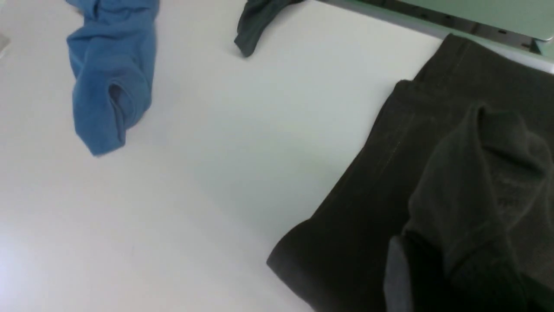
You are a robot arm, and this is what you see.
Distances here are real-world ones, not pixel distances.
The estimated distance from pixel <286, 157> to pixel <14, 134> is 445 mm.
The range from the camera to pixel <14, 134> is 569 mm.
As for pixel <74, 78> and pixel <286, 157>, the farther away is pixel <74, 78>.
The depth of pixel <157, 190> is 427 mm.
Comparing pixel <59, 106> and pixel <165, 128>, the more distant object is pixel <59, 106>.
